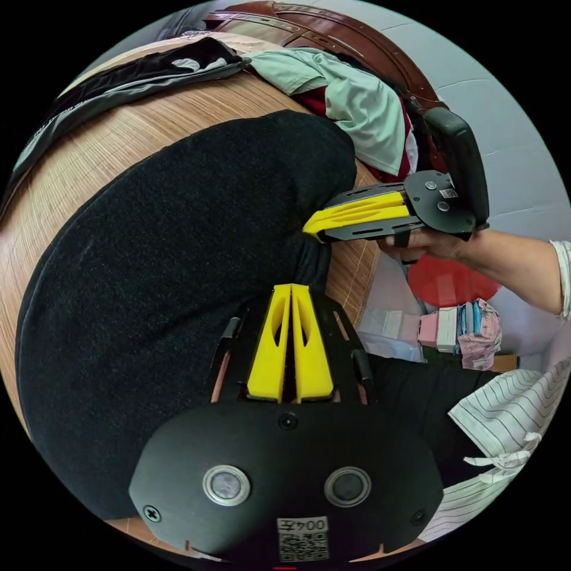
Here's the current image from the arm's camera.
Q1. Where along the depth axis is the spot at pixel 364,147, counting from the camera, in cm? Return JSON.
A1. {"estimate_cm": 31.3}

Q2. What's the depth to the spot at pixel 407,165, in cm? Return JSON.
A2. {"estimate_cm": 39.6}

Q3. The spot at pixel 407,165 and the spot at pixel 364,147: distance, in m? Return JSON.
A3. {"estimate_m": 0.243}

